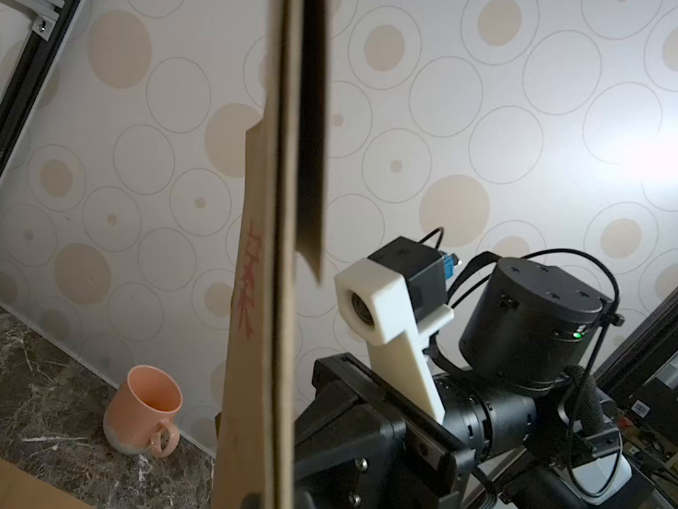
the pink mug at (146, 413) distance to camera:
21 inches
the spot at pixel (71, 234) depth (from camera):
27 inches
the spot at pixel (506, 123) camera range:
27 inches
